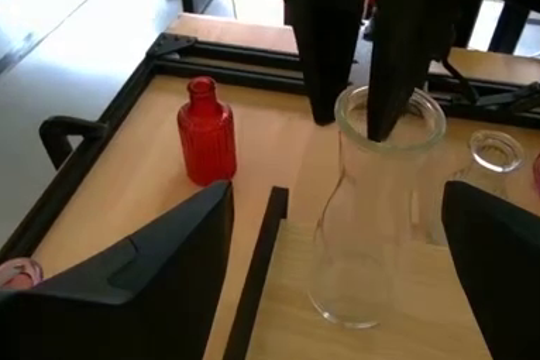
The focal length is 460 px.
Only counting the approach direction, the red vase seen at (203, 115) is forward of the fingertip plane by 13.9 inches.
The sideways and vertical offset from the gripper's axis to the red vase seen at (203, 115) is 4.2 inches left and 4.1 inches down.
